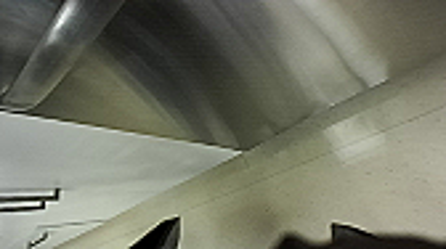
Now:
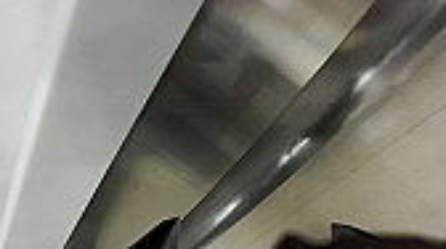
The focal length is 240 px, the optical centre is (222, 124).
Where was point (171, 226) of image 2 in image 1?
on the gripper
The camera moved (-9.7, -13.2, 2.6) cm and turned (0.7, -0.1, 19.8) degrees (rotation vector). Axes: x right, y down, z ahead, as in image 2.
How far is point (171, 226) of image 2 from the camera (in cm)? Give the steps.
Same point in image 1: it moves with the camera, so can't triangulate
Depth ≈ 11.0 cm
